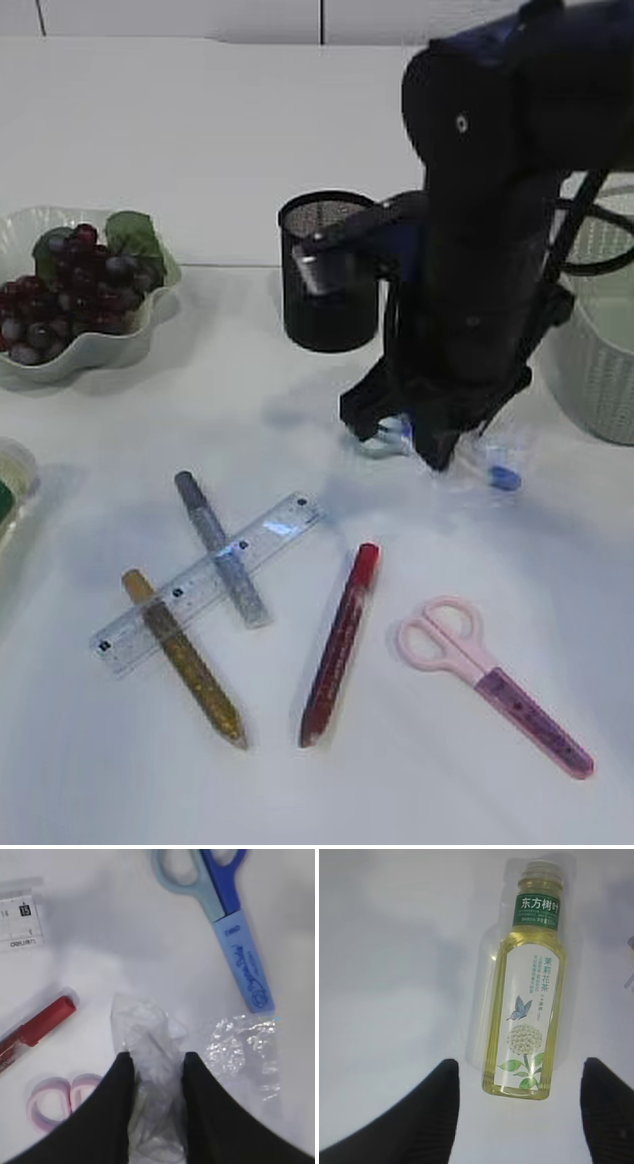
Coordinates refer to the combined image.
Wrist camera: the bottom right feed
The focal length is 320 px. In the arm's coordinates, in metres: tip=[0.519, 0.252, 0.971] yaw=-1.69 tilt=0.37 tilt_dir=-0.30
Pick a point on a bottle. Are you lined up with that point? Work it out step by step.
Bottle: at (527, 993)
Where the gripper would land: (505, 1034)
Offset right in the image ≈ 0.017 m
Offset up in the image ≈ 0.033 m
Image right, in the arm's axes = (cos(yaw), sin(yaw)) = (cos(-1.69), sin(-1.69)) = (-0.119, -0.993)
Image up, in the arm's axes = (-sin(yaw), cos(yaw)) = (0.993, -0.119)
Move = offset right · image right + offset up · image up = 0.017 · (-0.119, -0.993) + 0.033 · (0.993, -0.119) = (0.031, -0.021) m
Goal = tip + move = (0.519, 0.252) + (0.031, -0.021) = (0.550, 0.231) m
Length of the move = √(0.031² + (-0.021)²) = 0.037 m
Lined up (within 0.02 m)? 0.037 ≥ 0.02, so no
